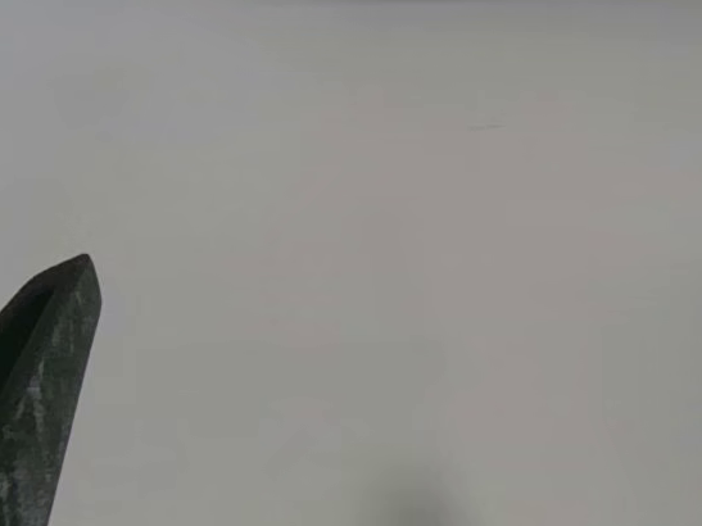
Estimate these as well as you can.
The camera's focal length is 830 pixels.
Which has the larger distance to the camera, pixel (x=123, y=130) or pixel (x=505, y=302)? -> Pixel (x=123, y=130) lies farther out.
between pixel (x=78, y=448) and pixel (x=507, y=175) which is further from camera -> The more distant is pixel (x=507, y=175).
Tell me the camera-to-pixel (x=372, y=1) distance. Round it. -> Close to 16in.
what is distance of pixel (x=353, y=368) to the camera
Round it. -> 9in or so.
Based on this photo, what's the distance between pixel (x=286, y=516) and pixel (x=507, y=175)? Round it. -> approx 6in
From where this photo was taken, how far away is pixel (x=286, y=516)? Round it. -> Maybe 8in.
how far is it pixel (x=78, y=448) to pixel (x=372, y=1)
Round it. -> Close to 10in.
